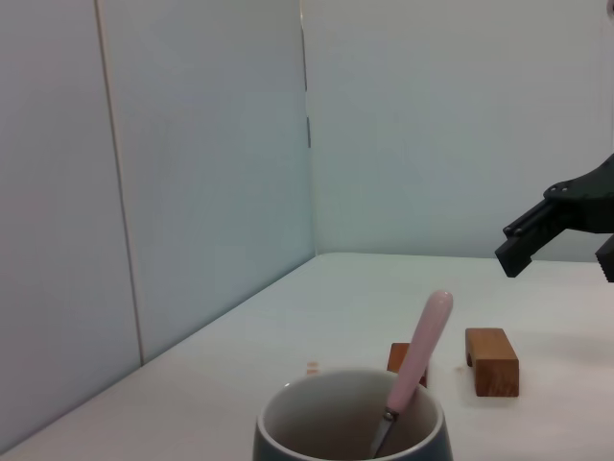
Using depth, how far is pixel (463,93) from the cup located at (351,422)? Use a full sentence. The estimated distance from the cup located at (351,422) to pixel (463,93) is 583 millimetres.
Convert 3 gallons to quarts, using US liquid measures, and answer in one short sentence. Three US gallons is 12 quarts.
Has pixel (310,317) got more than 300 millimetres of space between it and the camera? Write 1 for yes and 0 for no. 1
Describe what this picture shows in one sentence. A grey cup holding a utensil with a pink handle stands on a white surface near two brownish blocks, with pale panels behind and a black gripper at the right edge.
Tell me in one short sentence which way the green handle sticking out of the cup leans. The handle is pink, not green, and it leans to the right.
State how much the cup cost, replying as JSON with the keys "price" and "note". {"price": null, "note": "The cup's price can't be told from the photo."}
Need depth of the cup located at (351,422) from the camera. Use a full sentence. The distance between the lens and the cup located at (351,422) is 270 millimetres.
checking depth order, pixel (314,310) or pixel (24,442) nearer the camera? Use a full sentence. Checking pixel (314,310) against pixel (24,442), the one with less depth is pixel (24,442).
